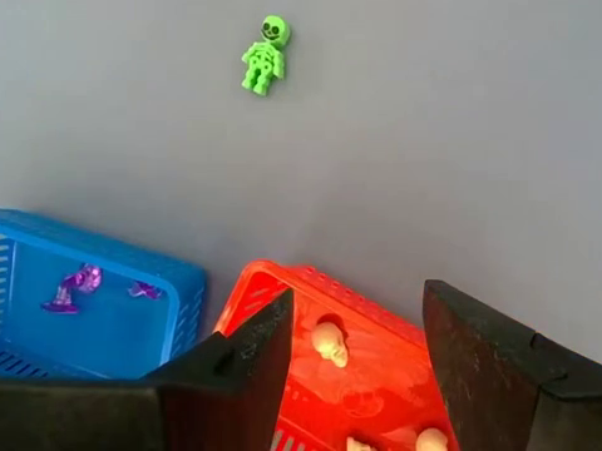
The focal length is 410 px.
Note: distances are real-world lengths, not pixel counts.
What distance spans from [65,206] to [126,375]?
4.24 inches

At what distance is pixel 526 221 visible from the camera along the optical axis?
0.615 ft

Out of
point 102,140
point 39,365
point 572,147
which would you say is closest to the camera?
point 572,147

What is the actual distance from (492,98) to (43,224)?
0.236 m

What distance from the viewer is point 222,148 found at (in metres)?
0.214

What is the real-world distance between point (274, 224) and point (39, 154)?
5.77 inches

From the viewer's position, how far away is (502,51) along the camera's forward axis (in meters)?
0.178

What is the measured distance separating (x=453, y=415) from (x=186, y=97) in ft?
0.628

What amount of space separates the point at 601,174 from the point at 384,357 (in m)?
0.134

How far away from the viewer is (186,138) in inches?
8.56

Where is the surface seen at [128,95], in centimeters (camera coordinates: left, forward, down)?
(9.3, 22.0, -7.0)

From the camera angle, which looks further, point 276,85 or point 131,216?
point 131,216

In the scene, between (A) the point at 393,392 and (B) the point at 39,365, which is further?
(B) the point at 39,365

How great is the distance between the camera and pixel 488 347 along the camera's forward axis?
0.229 ft

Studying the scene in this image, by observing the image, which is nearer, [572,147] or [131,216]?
[572,147]

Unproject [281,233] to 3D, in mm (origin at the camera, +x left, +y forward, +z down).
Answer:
(10, 215, 4)

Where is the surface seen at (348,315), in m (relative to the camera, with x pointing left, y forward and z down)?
(-0.018, 0.153, 0.034)

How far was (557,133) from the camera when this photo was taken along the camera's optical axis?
0.178 metres

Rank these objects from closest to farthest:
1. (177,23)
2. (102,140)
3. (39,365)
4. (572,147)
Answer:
(572,147)
(177,23)
(102,140)
(39,365)

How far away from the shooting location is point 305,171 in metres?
0.206

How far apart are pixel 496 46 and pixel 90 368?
285mm

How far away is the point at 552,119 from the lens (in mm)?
178

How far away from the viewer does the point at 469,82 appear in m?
0.183
